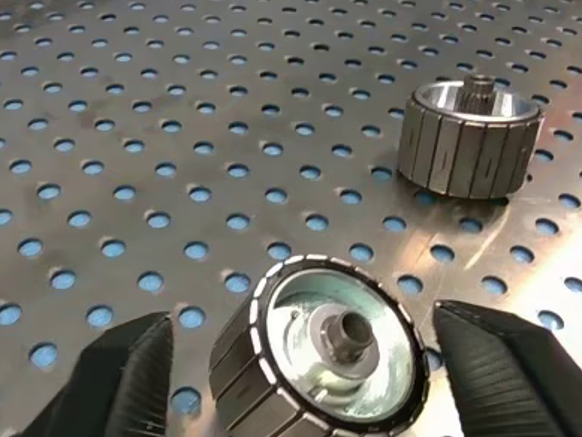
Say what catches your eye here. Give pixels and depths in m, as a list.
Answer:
- metal rollers [319,365]: 0.111 m

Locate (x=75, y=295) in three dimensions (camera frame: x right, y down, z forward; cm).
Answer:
(-5.8, 2.1, 15.5)

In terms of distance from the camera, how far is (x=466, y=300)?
0.17 metres

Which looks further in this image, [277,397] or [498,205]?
[498,205]

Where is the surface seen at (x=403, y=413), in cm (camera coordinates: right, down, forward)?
(2.1, 3.7, 11.2)

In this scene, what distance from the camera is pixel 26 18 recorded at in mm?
263

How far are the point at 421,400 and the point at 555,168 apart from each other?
0.427ft

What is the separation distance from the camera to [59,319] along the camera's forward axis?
0.487ft

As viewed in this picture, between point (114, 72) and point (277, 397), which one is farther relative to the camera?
point (114, 72)

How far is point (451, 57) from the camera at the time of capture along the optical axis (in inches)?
10.50

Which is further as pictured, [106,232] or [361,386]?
[106,232]

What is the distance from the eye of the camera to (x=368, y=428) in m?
0.11

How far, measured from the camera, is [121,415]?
0.07 metres

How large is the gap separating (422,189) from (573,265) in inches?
2.01

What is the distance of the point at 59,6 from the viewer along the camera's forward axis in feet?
0.90

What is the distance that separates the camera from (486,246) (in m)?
0.18

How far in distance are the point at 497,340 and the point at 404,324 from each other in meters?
0.04

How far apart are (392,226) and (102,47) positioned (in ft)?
0.49
